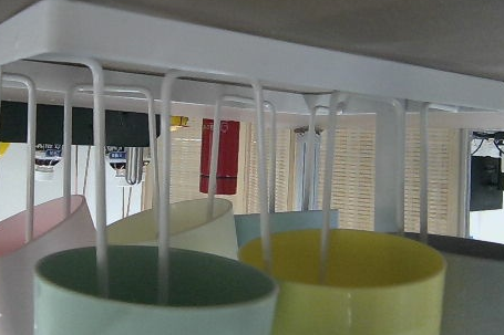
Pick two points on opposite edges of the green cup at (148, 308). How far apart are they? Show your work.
Actual size ≈ 6.7 cm
Edges: (34, 308), (274, 308)
Size in pixels = 274 - 34 = 240 px
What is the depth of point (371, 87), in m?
0.194
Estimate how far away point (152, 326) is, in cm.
12.5
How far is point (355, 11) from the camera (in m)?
0.133
